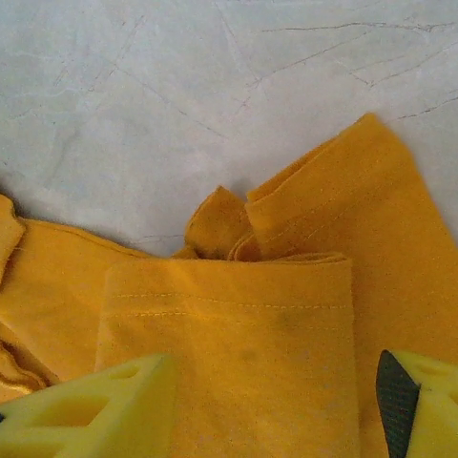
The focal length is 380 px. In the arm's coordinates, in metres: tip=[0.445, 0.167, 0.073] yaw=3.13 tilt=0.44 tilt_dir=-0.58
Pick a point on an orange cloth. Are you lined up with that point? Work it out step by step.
Orange cloth: at (278, 328)
Going straight down, the gripper lands at: (309, 321)
Gap right in the image ≈ -0.010 m
Gap up in the image ≈ -0.003 m
Image right, in the arm's axes = (cos(yaw), sin(yaw)) = (cos(3.13), sin(3.13)) = (-1.000, 0.012)
Image up, in the arm's axes = (-sin(yaw), cos(yaw)) = (-0.012, -1.000)
Move = gap right * image right + gap up * image up = -0.010 * (-1.000, 0.012) + (-0.003) * (-0.012, -1.000) = (0.010, 0.003) m
New position = tip + move = (0.445, 0.167) + (0.010, 0.003) = (0.455, 0.170) m
Length of the move = sqrt(0.010^2 + 0.003^2) = 0.010 m
Lined up (within 0.02 m)? 0.010 < 0.02, so yes
